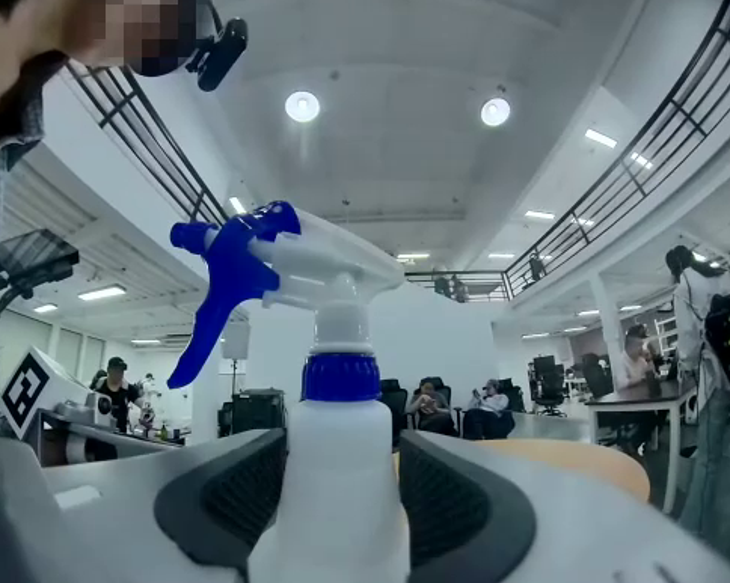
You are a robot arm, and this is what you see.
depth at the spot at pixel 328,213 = 5.83 metres.
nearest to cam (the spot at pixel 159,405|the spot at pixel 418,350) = The spot at pixel 418,350.
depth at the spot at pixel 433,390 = 2.50 metres.
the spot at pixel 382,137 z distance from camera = 4.10 metres.
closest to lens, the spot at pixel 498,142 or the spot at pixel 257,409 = The spot at pixel 257,409.
